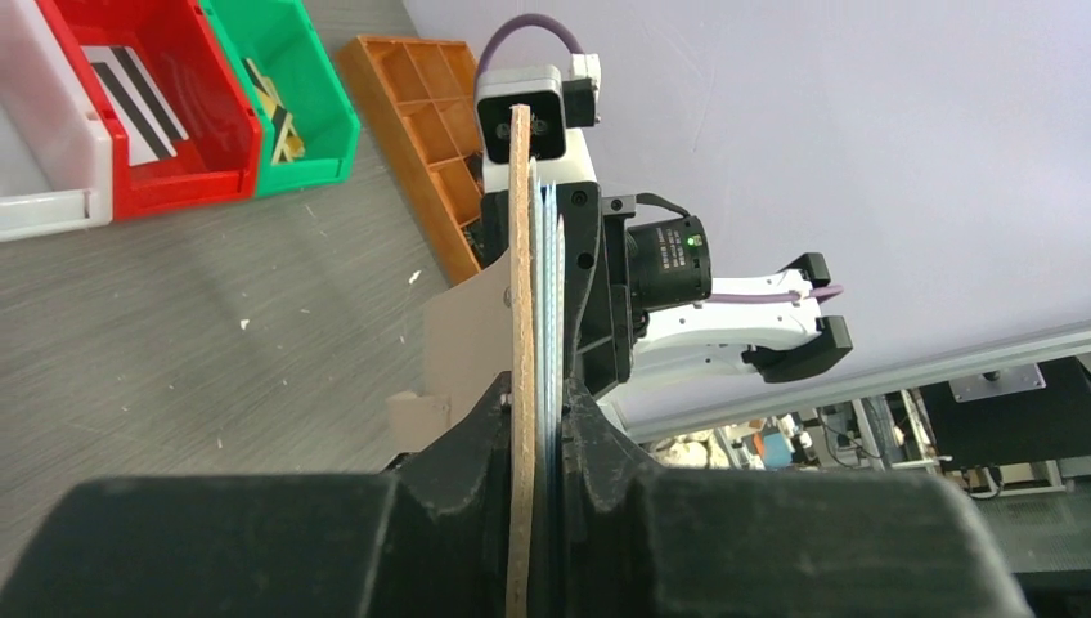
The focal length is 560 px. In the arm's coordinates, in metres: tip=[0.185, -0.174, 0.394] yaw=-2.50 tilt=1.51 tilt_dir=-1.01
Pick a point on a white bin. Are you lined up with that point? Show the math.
White bin: at (54, 138)
Where the gripper would land if lowered straight down: (41, 547)
Gap right in the image ≈ -0.109 m, after correcting for the viewing angle (in raw pixels, the point is right of the landing spot)
Gap up in the image ≈ 0.237 m
Image right, in the arm's axes = (cos(yaw), sin(yaw)) = (cos(-2.50), sin(-2.50)) = (-0.801, -0.598)
Image up, in the arm's axes = (-sin(yaw), cos(yaw)) = (0.598, -0.801)
Move = gap right × image right + gap up × image up = -0.109 × (-0.801, -0.598) + 0.237 × (0.598, -0.801) = (0.229, -0.125) m
New position = tip + move = (0.185, -0.174) + (0.229, -0.125) = (0.414, -0.299) m
Distance to move = √(0.229² + (-0.125)²) = 0.261 m
Lined up (within 0.02 m)? 0.261 ≥ 0.02, so no
